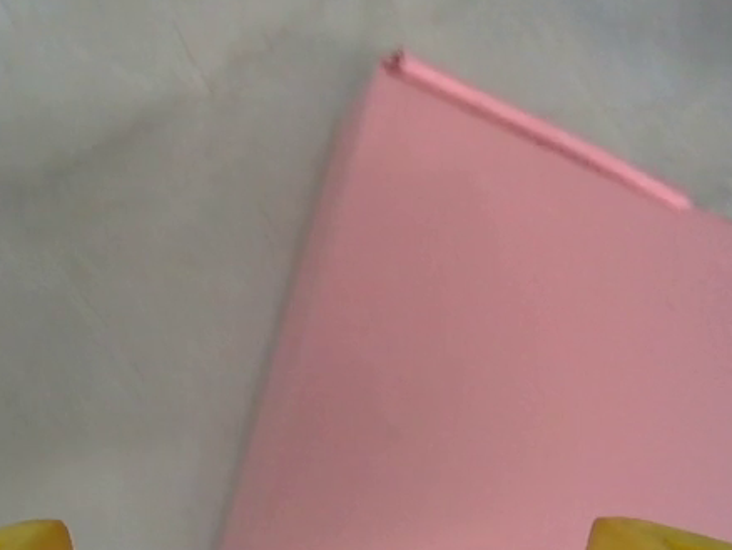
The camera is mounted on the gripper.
In this image, the depth of point x=682, y=188 is roughly twenty-six centimetres.
From where the picture was taken, point x=717, y=433 is about nineteen centimetres away.
The distance from the camera to point x=567, y=493 comes out to sixteen centimetres.
From where the picture was taken, point x=49, y=437 is about sixteen centimetres away.
Point x=535, y=59 is more remote from the camera than point x=204, y=510 by eight centimetres.
The direct distance between point x=204, y=510 and point x=567, y=493 works out to nine centimetres.
The segment joining point x=535, y=59 and point x=717, y=433 has a length of fourteen centimetres.
